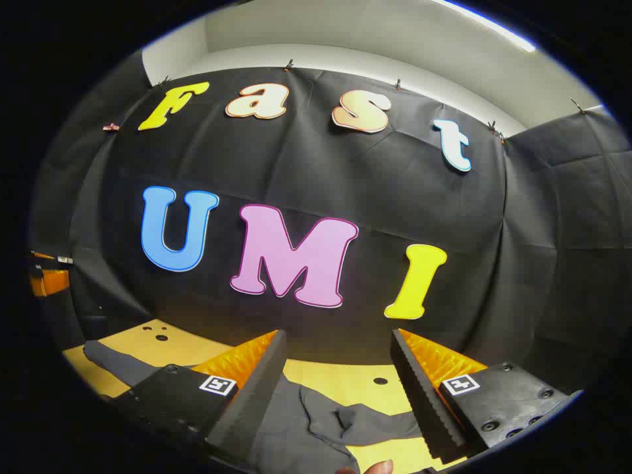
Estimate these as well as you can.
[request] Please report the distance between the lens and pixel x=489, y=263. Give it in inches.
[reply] 25.1 inches
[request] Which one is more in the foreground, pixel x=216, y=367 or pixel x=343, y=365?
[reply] pixel x=216, y=367
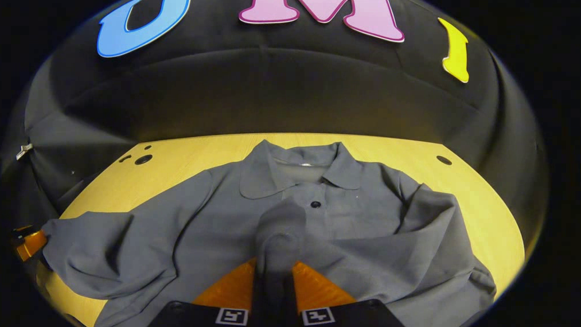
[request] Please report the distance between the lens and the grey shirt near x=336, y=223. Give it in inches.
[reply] 9.1 inches
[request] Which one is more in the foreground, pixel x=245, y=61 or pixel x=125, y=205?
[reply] pixel x=125, y=205
